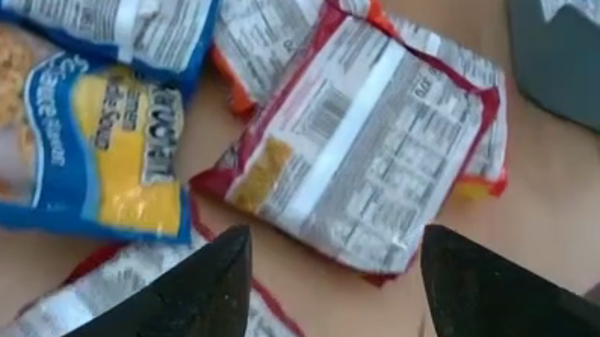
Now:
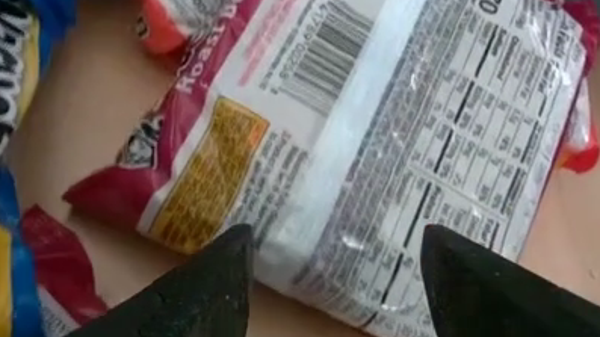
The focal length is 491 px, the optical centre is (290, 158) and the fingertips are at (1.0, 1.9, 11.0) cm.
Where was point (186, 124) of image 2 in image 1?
[252, 148]
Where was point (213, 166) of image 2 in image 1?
[264, 169]
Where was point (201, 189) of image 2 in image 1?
[257, 179]
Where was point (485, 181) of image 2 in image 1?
[410, 186]
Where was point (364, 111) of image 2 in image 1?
[344, 146]
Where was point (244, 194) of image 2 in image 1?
[278, 183]
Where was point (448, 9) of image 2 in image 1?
[397, 94]
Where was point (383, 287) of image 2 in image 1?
[346, 235]
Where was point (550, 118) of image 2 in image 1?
[454, 156]
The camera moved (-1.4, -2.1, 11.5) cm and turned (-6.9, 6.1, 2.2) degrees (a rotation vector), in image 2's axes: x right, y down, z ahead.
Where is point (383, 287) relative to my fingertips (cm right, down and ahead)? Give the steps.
Same point in image 1: (346, 235)
Lens distortion: small
With the camera's turn undone = (346, 235) rotated by (6.9, -6.1, -2.2) degrees = (295, 174)
Shift in y = 174 - 287 = -113 px
Pixels from centre = 174 - 158 = 16 px
Depth = (focal length * move down - pixels from centre * move ahead) / shift = (491 * (-2.1) - 16 * 11.5) / (-113) = (-1031.1 - 184) / (-113) = -1215.1 / (-113) = 10.8 cm
Right of the camera = (x - centre x) * depth / focal length = (383 - 290) * 10.8 / 491 = 2.0 cm
Down from the camera = (y - centre y) * depth / focal length = (287 - 158) * 10.8 / 491 = 2.8 cm
Offset = (right, down, depth) - fingertips = (2.0, 2.8, 10.8) - (1.0, 1.9, 11.0) = (1.0, 0.9, -0.2) cm
Between the fingers? yes
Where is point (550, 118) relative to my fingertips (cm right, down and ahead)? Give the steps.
Same point in image 1: (454, 156)
Lens distortion: small
With the camera's turn undone = (454, 156) rotated by (6.9, -6.1, -2.2) degrees = (397, 92)
Shift in x = 397 - 550 = -153 px
Pixels from centre = 397 - 290 = 107 px
Depth = (focal length * move right - pixels from centre * move ahead) / shift = (491 * (-1.4) - 107 * 11.5) / (-153) = (-687.4 - 1230.5) / (-153) = -1917.9 / (-153) = 12.5 cm
Right of the camera = (x - centre x) * depth / focal length = (550 - 290) * 12.5 / 491 = 6.6 cm
Down from the camera = (y - centre y) * depth / focal length = (118 - 158) * 12.5 / 491 = -1.0 cm
Offset = (right, down, depth) - fingertips = (6.6, -1.0, 12.5) - (1.0, 1.9, 11.0) = (5.6, -2.9, 1.5) cm
Between the fingers? no
